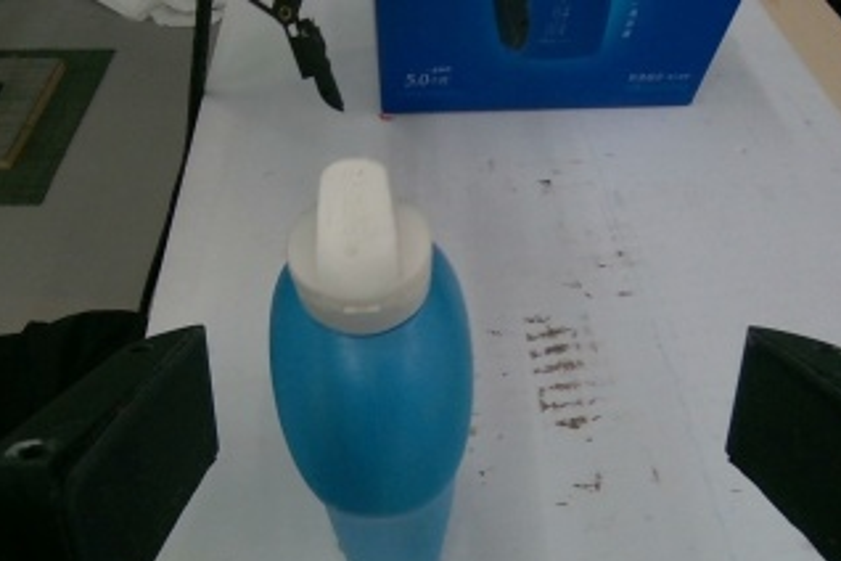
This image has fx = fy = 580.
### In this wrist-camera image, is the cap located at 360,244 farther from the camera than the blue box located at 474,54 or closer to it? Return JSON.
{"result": "closer"}

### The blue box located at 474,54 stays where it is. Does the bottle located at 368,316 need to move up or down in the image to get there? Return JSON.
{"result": "up"}

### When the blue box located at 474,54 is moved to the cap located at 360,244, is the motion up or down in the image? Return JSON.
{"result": "down"}

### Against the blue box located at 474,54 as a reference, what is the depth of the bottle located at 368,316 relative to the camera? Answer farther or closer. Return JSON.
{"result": "closer"}

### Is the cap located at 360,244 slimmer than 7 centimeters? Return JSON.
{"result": true}

